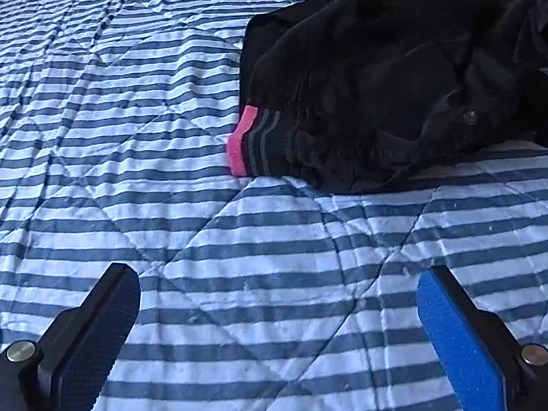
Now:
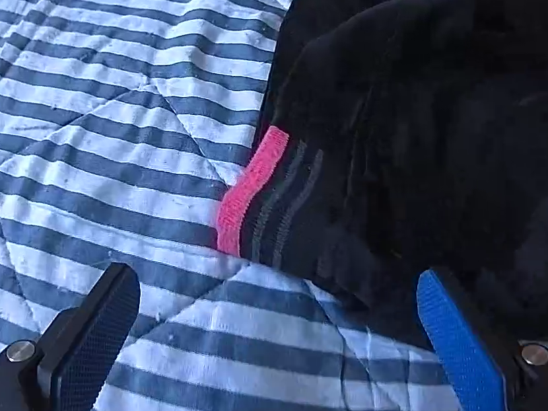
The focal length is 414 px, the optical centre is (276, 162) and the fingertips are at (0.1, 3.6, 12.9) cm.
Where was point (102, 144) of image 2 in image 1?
[150, 144]
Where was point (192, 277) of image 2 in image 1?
[222, 191]
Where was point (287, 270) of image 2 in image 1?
[274, 174]
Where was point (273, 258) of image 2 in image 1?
[264, 171]
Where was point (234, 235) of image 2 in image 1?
[240, 166]
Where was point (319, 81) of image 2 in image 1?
[268, 79]
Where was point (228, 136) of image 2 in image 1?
[224, 121]
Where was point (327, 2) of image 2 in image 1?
[265, 36]
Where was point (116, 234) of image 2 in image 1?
[173, 184]
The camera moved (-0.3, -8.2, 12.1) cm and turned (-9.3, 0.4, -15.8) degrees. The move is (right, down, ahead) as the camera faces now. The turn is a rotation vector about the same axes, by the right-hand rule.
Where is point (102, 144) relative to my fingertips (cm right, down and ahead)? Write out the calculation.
Match in image 1: (150, 144)
Lens distortion: significant, but it mostly cancels in the depth
Without the rotation = (150, 144) rotated by (9.3, -0.4, 15.8) degrees = (163, 41)
Disparity in y = 41 - 144 = -103 px
Pixels from centre = 41 - 162 = -121 px
Depth = (focal length * move down - pixels from centre * move ahead) / disparity = (414 * (-8.2) - (-121) * 12.1) / (-103) = (-3394.8 - (-1464.1)) / (-103) = -1930.7 / (-103) = 18.7 cm
Right of the camera ~ -8.4 cm
Down from the camera ~ -0.9 cm
Offset = (right, down, depth) - fingertips = (-8.4, -0.9, 18.7) - (0.1, 3.6, 12.9) = (-8.5, -4.5, 5.8) cm
Between the fingers? no
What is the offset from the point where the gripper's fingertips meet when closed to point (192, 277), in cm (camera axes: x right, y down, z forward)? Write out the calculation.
Match in image 1: (222, 191)
Lens distortion: small
Without the rotation = (222, 191) rotated by (9.3, -0.4, 15.8) degrees = (222, 108)
Disparity in y = 108 - 277 = -169 px
Pixels from centre = 108 - 162 = -54 px
Depth = (focal length * move down - pixels from centre * move ahead) / disparity = (414 * (-8.2) - (-54) * 12.1) / (-169) = (-3394.8 - (-653.4)) / (-169) = -2741.4 / (-169) = 16.2 cm
Right of the camera ~ -3.4 cm
Down from the camera ~ 4.7 cm
Offset = (right, down, depth) - fingertips = (-3.4, 4.7, 16.2) - (0.1, 3.6, 12.9) = (-3.5, 1.1, 3.3) cm
Between the fingers? no
